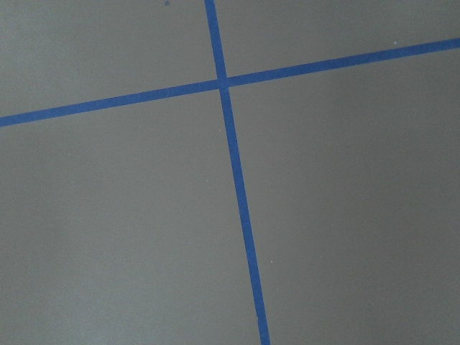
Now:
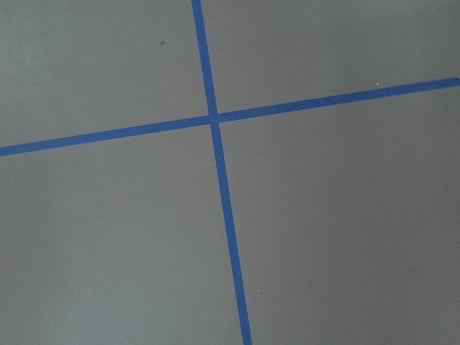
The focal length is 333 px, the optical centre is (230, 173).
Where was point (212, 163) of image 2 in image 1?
[222, 130]
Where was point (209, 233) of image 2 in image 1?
[220, 204]
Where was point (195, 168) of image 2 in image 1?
[204, 135]
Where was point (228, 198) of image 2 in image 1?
[239, 166]
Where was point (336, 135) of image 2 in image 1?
[352, 98]
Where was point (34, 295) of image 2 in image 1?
[39, 270]
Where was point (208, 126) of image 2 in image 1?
[217, 90]
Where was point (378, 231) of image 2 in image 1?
[395, 198]
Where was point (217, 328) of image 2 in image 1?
[229, 300]
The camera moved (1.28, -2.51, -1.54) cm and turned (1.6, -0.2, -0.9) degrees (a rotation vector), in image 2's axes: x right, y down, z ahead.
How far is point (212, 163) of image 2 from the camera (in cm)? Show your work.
Match in image 1: (222, 130)
Lens distortion: small
With the camera's turn undone = (222, 130) rotated by (-1.6, 0.2, 0.9) degrees = (224, 139)
Disparity in y = 139 - 163 = -24 px
Pixels from centre = 139 - 173 = -34 px
Depth = (focal length × move down - pixels from centre × move ahead) / disparity = (333 × (-2.51) - (-34) × (-1.54)) / (-24) = (-835.83 - 52.36) / (-24) = -888.19 / (-24) = 37.0 cm
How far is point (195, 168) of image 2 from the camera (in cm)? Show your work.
Match in image 1: (204, 135)
Lens distortion: small
With the camera's turn undone = (204, 135) rotated by (-1.6, 0.2, 0.9) degrees = (206, 144)
Disparity in y = 144 - 168 = -24 px
Pixels from centre = 144 - 173 = -29 px
Depth = (focal length × move down - pixels from centre × move ahead) / disparity = (333 × (-2.51) - (-29) × (-1.54)) / (-24) = (-835.83 - 44.66) / (-24) = -880.49 / (-24) = 36.7 cm
